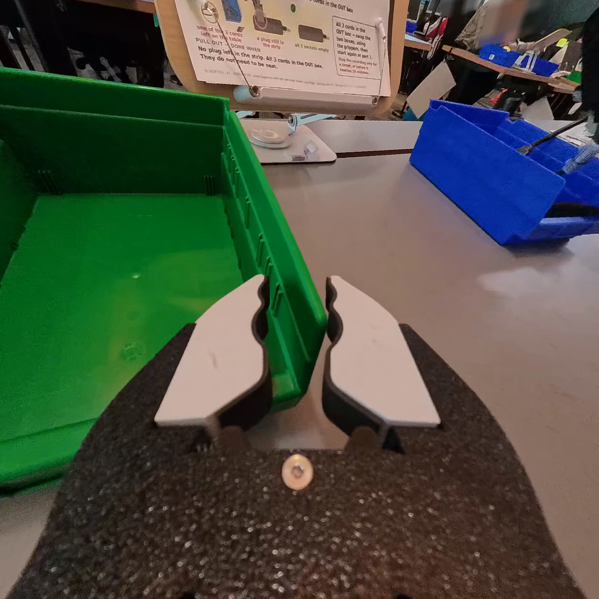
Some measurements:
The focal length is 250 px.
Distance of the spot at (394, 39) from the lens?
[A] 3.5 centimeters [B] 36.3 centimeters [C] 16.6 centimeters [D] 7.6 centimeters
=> [B] 36.3 centimeters
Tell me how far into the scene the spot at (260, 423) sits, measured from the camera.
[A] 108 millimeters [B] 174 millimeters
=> [B] 174 millimeters
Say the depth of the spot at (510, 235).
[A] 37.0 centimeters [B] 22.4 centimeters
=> [A] 37.0 centimeters
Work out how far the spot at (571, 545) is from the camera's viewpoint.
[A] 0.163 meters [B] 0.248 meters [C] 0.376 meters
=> [A] 0.163 meters
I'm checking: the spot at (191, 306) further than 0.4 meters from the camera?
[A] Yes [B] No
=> [B] No
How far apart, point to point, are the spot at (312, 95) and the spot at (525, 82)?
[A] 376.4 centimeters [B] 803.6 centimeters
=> [A] 376.4 centimeters
